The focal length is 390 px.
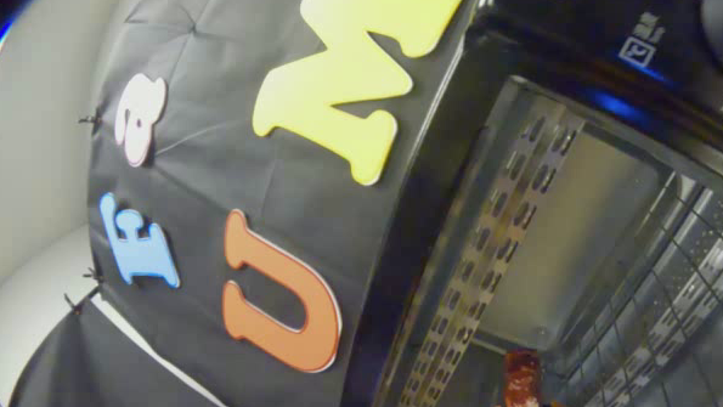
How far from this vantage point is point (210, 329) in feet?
2.93

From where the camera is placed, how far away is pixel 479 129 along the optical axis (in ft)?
0.28

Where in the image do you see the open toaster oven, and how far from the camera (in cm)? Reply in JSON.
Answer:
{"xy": [662, 174], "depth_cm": 23.6}

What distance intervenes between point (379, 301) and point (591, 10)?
0.339 ft

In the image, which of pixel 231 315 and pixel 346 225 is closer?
pixel 346 225

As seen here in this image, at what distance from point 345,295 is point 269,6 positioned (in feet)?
2.12

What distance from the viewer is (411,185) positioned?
0.10 m

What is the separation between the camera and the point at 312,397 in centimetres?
74.6

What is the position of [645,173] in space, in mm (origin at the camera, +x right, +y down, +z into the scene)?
(216, -34, 246)

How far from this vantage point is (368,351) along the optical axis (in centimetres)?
12.2

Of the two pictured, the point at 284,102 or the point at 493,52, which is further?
the point at 284,102

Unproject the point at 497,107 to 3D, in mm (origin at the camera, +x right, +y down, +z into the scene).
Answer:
(30, -26, 85)

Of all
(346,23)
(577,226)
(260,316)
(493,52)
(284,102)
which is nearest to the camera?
(493,52)

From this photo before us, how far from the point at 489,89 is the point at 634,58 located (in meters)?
0.03

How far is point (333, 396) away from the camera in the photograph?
70.9 cm

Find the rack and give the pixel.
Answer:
[700,294]

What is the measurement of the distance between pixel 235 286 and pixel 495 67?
812 mm

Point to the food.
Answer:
[520, 405]

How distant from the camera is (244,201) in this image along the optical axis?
2.423ft

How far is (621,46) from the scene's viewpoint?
63 mm
